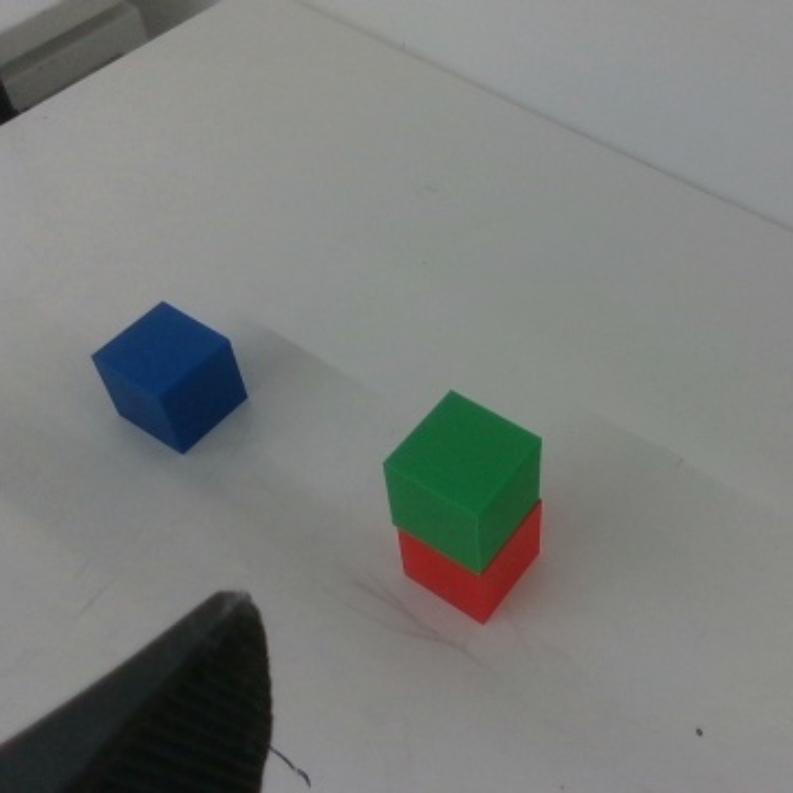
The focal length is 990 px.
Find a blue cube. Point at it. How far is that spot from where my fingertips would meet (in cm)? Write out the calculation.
Where the fingertips would meet: pixel (566, 670), depth ≈ 11.9 cm
Blue cube: pixel (164, 364), depth ≈ 51.4 cm
Ahead = object depth - fingertip depth = 51.4 - 11.9 = 39.5 cm
Right of the fingertips ≈ -18.3 cm
Down from the fingertips ≈ -5.1 cm
Distance = √(ahead² + right² + down²) = √(39.5² + (-18.3)² + (-5.1)²) = 43.8 cm
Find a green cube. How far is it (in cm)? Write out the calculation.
Position in the image: (463, 465)
Edges: (425, 541), (497, 417)
Apparent span = √((497 - 425)² + (541 - 417)²) = 143 px
True span ≈ 6.6 cm
Distance = focal length × true span / apparent span = 990 × 6.6 / 143 = 45.7 cm
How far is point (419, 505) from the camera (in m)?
0.435
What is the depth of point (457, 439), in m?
0.433
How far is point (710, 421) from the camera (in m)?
0.570
